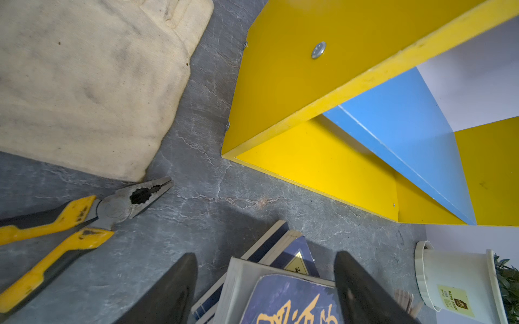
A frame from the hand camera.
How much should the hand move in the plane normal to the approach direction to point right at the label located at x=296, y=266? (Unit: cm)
3.9 centimeters to the right and 10.2 centimeters down.

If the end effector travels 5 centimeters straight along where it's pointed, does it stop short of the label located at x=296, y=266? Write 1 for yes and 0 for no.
1

